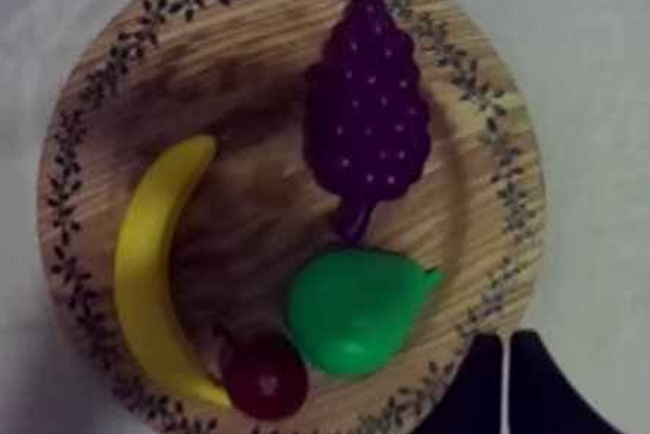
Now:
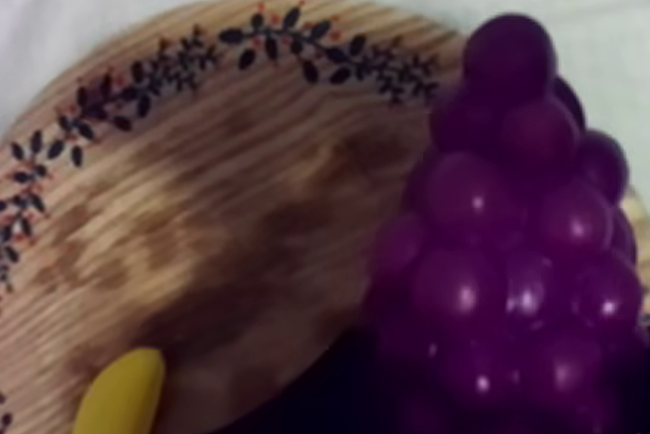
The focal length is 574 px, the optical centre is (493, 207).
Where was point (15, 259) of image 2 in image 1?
[125, 71]
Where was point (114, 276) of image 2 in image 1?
[191, 94]
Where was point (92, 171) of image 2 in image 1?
[197, 25]
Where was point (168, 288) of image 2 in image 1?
[228, 104]
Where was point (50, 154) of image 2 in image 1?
[171, 10]
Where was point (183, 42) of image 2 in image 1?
out of view
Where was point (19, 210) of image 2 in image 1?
[138, 41]
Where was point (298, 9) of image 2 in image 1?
out of view
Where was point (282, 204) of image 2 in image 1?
[312, 64]
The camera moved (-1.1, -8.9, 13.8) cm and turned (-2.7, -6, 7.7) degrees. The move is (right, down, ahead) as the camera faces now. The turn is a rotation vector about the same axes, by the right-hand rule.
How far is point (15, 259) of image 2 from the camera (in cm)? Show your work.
In image 1: (125, 71)
Lens distortion: too large to triangulate
Depth: about 16.9 cm
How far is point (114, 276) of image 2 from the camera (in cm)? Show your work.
In image 1: (191, 94)
Lens distortion: too large to triangulate
Depth: about 18.5 cm
